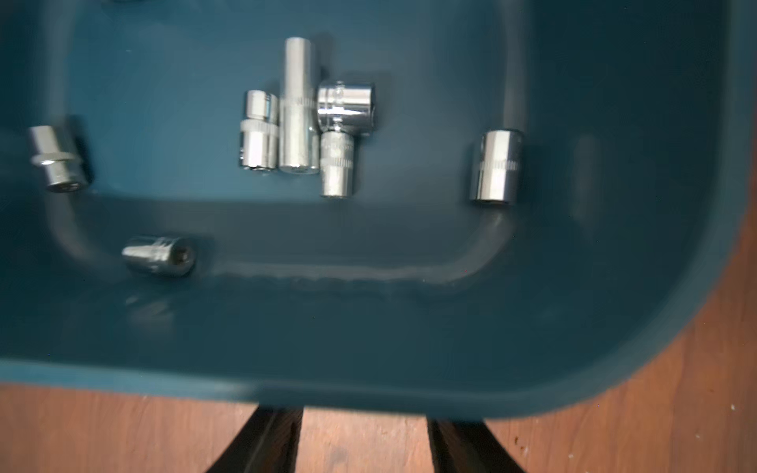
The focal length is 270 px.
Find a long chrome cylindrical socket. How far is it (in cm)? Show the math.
Location: (298, 142)
Edges: (281, 105), (314, 106)
Size in pixels = √((314 - 281)² + (106 - 105)²) = 33 px
Actual size ≈ 1.4 cm
Depth = focal length × actual size / size in pixels = 270 × 1.4 / 33 = 11.5 cm
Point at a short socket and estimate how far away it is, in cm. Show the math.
Location: (498, 161)
Edges: (493, 202), (500, 130)
Size in pixels = √((500 - 493)² + (202 - 130)²) = 72 px
Actual size ≈ 2.6 cm
Depth = focal length × actual size / size in pixels = 270 × 2.6 / 72 = 9.8 cm
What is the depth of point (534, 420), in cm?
11.7
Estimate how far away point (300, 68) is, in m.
0.105
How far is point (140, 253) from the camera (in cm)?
11.2
